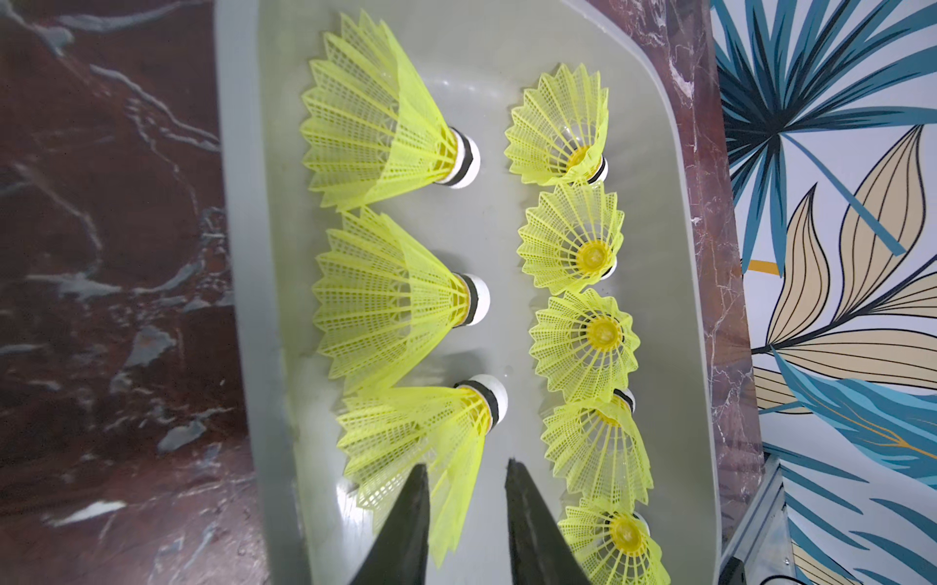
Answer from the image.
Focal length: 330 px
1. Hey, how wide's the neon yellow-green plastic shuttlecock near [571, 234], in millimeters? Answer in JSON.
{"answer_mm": 58}
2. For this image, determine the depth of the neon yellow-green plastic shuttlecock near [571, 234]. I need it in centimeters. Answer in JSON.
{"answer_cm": 21.2}
